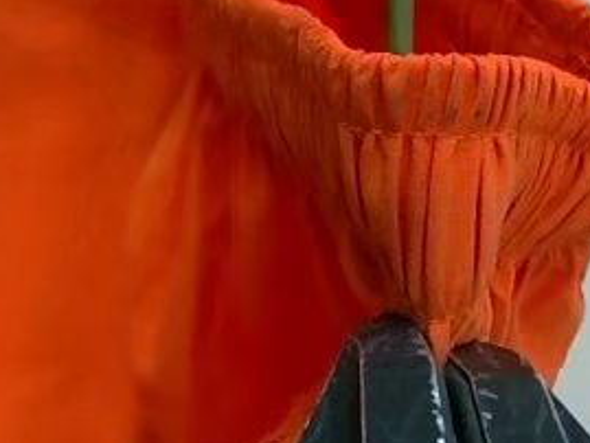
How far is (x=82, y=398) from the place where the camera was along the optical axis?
20.2cm

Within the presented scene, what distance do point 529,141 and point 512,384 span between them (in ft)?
0.102

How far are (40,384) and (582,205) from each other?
141mm

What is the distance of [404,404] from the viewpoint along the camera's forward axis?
71mm

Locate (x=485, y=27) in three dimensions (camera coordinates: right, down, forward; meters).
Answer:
(0.029, -0.029, 0.131)

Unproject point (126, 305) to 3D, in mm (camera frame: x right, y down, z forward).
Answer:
(-40, 20, 208)

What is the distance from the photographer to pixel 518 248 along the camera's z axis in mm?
105

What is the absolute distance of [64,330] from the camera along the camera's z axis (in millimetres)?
209

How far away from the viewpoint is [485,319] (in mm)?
94

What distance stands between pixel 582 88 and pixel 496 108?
0.038 ft

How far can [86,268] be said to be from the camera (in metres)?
0.214

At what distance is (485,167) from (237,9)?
36mm

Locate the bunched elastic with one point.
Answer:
(444, 191)

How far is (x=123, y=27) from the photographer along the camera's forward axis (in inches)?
9.41

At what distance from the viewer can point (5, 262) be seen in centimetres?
21.2
